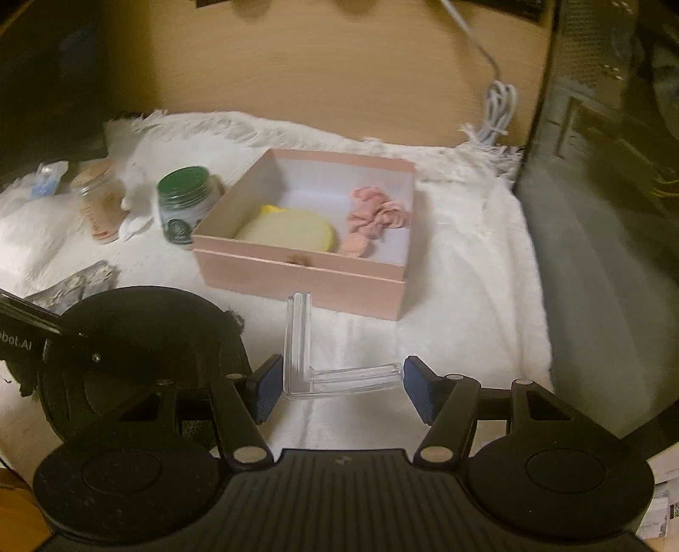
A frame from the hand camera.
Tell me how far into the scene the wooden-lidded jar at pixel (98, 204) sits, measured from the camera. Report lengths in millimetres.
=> 319 millimetres.
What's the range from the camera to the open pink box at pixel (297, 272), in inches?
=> 10.2 inches.
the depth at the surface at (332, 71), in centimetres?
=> 36.2 centimetres.
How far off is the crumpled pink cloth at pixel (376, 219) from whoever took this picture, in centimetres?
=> 36.1 centimetres.
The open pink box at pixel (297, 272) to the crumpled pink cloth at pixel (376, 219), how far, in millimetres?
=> 145 millimetres.
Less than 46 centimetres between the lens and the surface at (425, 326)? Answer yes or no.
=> Yes.
